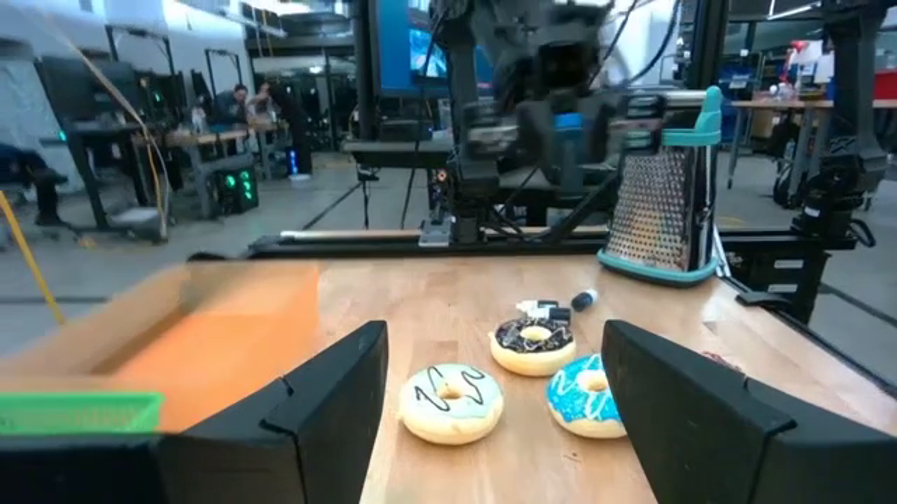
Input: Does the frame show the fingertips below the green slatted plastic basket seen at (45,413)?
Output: No.
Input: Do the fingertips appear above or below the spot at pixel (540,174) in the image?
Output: In the image, the fingertips are below the spot at pixel (540,174).
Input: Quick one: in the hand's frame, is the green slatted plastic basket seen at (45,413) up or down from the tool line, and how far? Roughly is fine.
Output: Just 16 centimeters down.
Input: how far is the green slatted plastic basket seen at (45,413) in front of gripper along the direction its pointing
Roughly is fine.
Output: Looks like 17 centimeters.
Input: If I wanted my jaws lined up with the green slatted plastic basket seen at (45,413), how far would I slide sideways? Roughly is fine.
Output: Best guess: 30 centimeters left.
